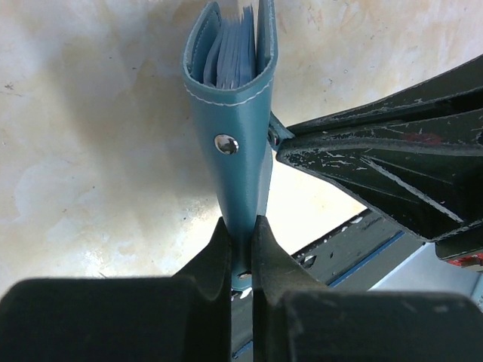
Query: Distance from the end of the fingers to the card holder at <232, 111>, please.
Result: The card holder at <232, 111> is located 8 cm from the end effector's fingertips.
